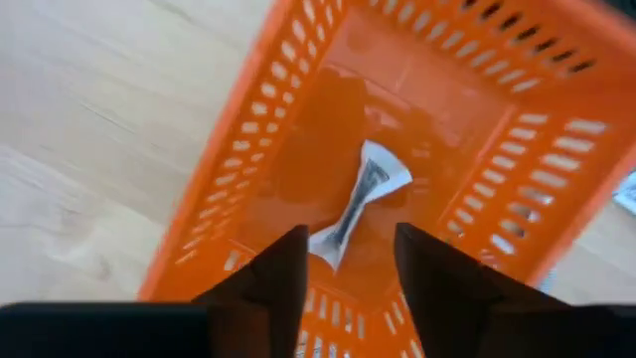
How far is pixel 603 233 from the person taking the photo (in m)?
0.151

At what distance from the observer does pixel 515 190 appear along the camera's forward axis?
0.121m

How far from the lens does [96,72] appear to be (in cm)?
14.5

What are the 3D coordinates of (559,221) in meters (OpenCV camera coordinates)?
(0.076, 0.013, 0.100)

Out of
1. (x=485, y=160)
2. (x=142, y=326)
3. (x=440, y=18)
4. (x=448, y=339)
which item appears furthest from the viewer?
(x=485, y=160)

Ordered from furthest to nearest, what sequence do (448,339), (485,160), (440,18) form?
(485,160) → (440,18) → (448,339)

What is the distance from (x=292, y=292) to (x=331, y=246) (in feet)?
0.242

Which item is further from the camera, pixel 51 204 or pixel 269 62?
pixel 51 204

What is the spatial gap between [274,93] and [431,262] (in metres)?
0.076

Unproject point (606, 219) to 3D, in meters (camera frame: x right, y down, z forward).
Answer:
(0.136, 0.018, 0.150)

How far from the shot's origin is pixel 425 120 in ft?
0.461

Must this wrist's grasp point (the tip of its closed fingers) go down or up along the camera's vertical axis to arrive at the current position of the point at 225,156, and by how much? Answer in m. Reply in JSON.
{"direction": "up", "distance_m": 0.026}

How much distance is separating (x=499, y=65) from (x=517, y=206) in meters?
0.055

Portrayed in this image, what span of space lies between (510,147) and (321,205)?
85 mm

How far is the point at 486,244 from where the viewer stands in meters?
0.121

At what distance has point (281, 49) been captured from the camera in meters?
0.100

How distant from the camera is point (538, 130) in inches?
4.93

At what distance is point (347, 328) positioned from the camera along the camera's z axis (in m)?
0.149

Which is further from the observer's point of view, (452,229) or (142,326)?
(452,229)

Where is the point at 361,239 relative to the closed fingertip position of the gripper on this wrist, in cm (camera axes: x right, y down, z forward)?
(1.0, 0.9, 4.5)

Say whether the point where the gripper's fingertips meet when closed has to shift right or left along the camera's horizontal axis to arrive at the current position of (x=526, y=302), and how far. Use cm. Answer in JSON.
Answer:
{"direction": "right", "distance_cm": 2.6}

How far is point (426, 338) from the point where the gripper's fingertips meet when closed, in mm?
39

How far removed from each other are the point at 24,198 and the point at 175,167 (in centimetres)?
8.2

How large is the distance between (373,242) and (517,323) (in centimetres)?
10.6

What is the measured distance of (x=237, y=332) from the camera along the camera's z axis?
43mm

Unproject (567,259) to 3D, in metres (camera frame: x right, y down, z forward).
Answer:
(0.121, 0.038, 0.155)

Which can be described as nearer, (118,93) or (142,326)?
(142,326)
